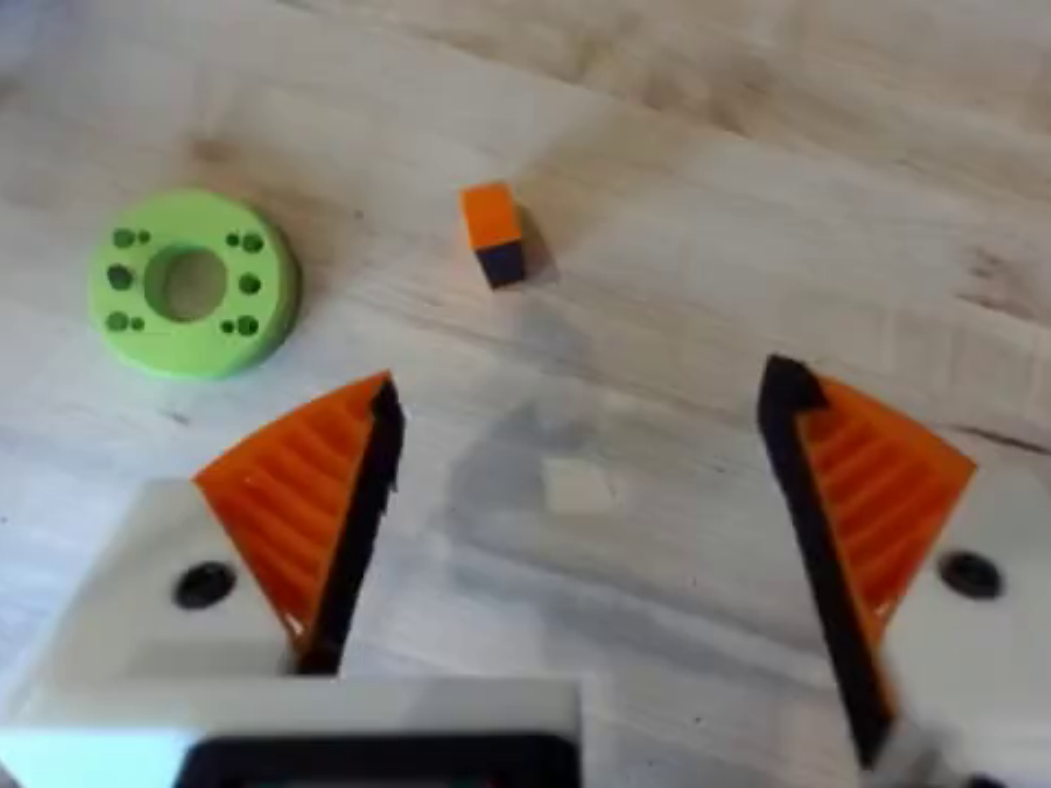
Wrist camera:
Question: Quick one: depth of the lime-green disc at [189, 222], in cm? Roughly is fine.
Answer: The lime-green disc at [189, 222] sits about 38 cm away.

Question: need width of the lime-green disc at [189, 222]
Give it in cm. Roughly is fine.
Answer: The lime-green disc at [189, 222]: about 9 cm.

